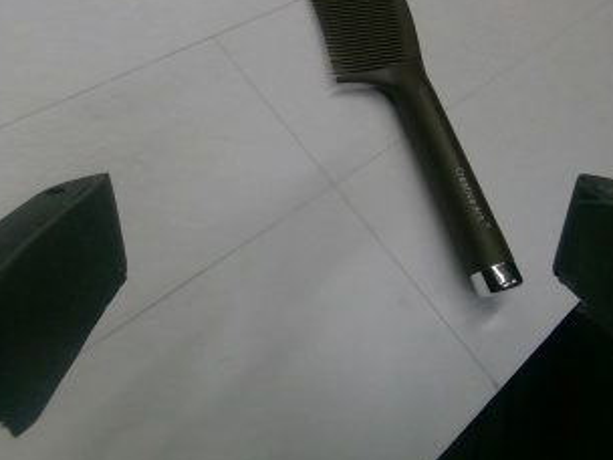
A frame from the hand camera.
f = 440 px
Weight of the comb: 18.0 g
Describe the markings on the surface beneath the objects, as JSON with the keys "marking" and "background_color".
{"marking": "thin straight lines that cross one another", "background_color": "pale grey-white"}
For the log: distance between the comb at (434,109) and point (341,376) in inches? Leave out the unit.
4.9
What's the depth of point (341,376) in this frame in inches? Leave out the unit.
6.4
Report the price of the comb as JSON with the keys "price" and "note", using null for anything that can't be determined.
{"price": null, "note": "The price can't be told from the photo."}
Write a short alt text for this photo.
A dark comb with a silver-tipped handle lies on a pale surface marked with thin crossing lines, between two black gripper fingers.
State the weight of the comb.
18.0 g
